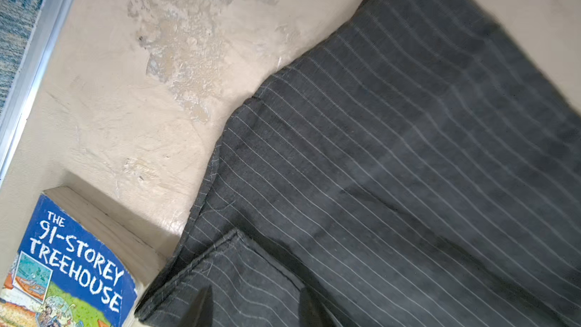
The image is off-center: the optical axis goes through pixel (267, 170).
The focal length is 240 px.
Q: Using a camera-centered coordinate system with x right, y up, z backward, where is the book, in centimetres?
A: (-15.7, -9.0, -21.7)
